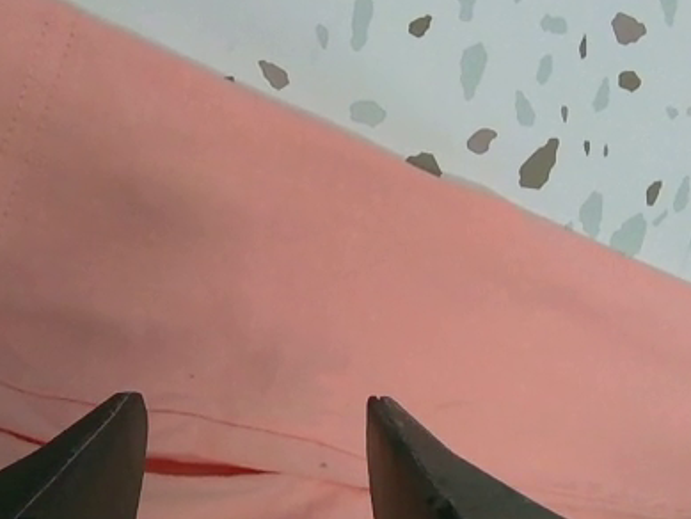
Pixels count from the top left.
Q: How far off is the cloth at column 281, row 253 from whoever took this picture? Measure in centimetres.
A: 22.2
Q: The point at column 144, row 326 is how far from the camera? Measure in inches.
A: 7.9
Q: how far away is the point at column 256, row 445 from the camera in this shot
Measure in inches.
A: 9.0
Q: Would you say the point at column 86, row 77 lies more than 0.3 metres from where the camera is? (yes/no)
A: no
